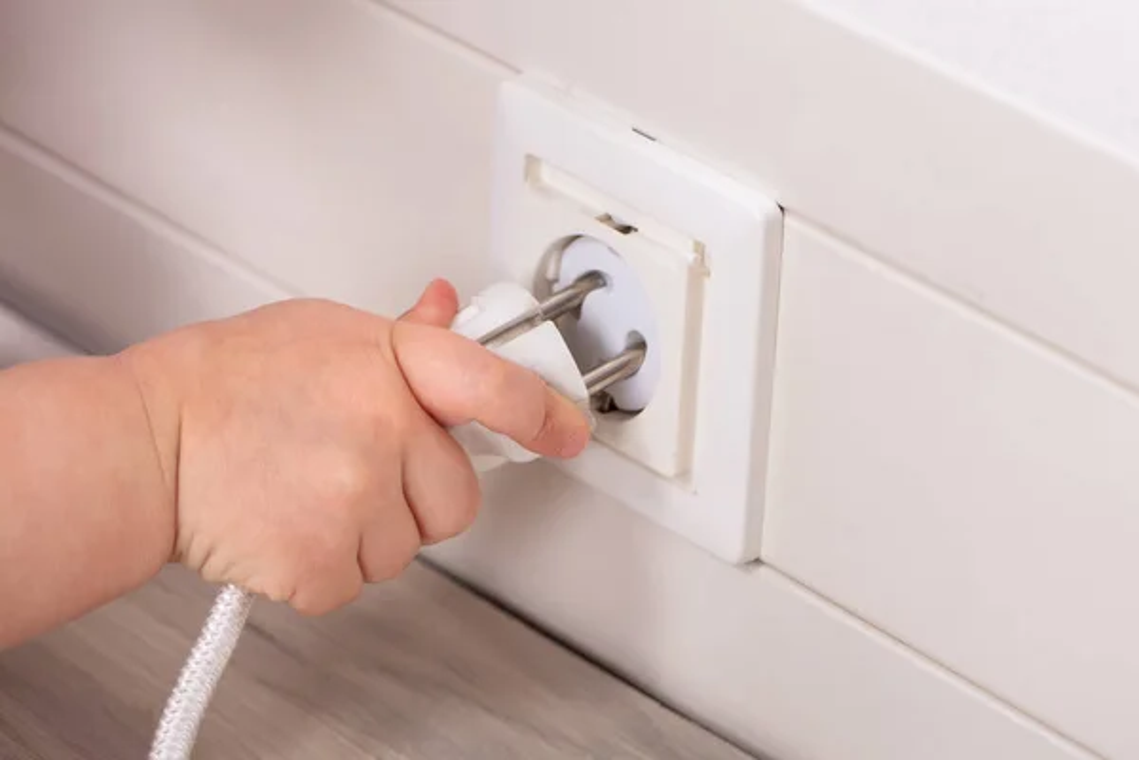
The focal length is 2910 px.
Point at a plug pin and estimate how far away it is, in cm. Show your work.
Position in the image: (547, 310)
Edges: (483, 344), (604, 278)
Apparent size = √((604 - 483)² + (344 - 278)²) = 138 px
Real size ≈ 2.2 cm
Depth = focal length · real size / apparent size = 2910 · 2.2 / 138 = 46.4 cm
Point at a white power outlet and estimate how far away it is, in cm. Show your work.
Position in the image: (682, 293)
Edges: (553, 88), (758, 551)
Apparent size = √((758 - 553)² + (551 - 88)²) = 506 px
Real size ≈ 8.0 cm
Depth = focal length · real size / apparent size = 2910 · 8.0 / 506 = 46.0 cm
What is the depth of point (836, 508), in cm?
45.7
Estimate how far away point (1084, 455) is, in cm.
41.7
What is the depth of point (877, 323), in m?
0.434
